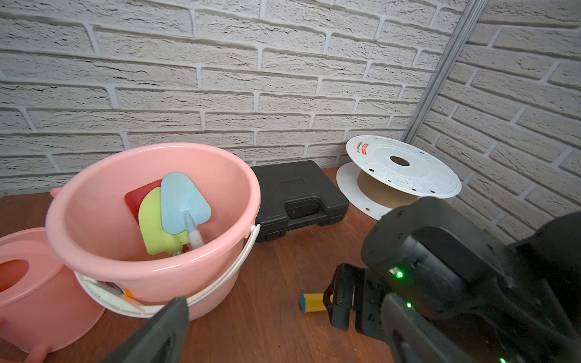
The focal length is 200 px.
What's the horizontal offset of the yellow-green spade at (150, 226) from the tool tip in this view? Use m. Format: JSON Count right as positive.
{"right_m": -0.198}
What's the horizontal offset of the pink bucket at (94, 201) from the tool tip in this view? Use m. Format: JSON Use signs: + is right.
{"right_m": -0.238}
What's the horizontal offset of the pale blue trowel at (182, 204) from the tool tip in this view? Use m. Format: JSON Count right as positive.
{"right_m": -0.165}
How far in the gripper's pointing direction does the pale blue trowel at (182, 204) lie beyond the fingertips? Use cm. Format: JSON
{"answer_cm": 21.6}
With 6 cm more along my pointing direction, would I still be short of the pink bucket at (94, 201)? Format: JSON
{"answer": true}
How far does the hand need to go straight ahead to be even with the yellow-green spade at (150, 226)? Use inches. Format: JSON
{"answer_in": 7.1}
